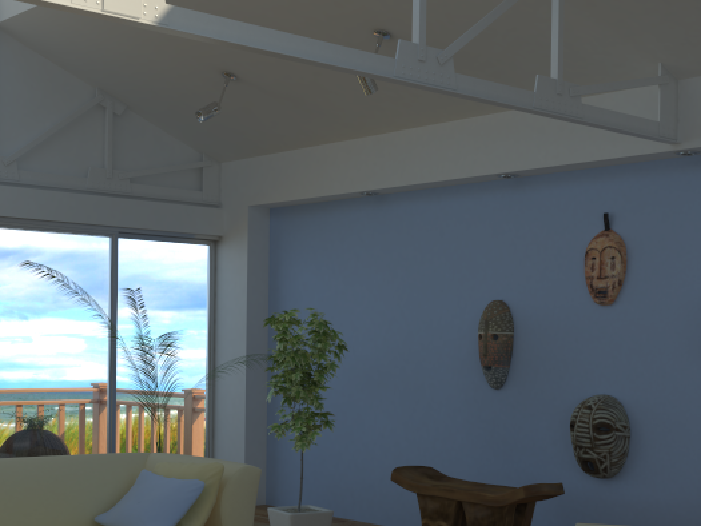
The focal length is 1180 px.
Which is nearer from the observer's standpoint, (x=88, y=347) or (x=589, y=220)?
(x=589, y=220)

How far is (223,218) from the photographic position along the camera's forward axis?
8.93 metres

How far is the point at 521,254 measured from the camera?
7.00 meters

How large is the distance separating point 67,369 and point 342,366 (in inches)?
74.2

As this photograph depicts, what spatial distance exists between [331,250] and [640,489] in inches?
115

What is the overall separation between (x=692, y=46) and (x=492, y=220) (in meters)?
1.83

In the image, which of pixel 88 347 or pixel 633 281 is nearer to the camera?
pixel 633 281

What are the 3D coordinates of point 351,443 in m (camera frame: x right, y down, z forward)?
(0.01, 1.24, 8.01)

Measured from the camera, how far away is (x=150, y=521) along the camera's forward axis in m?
5.00

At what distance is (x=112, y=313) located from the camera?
833 centimetres

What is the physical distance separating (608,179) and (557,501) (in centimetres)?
184

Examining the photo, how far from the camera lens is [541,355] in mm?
6839

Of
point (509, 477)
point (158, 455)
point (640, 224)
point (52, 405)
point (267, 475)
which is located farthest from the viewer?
point (267, 475)

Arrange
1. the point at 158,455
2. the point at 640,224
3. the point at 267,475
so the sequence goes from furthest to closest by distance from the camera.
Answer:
the point at 267,475 > the point at 640,224 > the point at 158,455

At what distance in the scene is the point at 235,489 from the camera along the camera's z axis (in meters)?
5.18

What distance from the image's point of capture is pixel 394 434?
7714mm

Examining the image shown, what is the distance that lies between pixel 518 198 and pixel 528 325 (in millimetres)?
755

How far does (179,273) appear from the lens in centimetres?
879

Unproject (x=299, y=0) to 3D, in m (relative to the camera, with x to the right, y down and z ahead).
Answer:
(-0.27, -1.39, 6.43)

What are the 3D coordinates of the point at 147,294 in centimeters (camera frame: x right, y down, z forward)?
(-147, 23, 860)

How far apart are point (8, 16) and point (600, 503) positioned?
4758 millimetres

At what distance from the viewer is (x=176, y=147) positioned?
8806mm

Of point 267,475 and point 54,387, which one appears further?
point 267,475
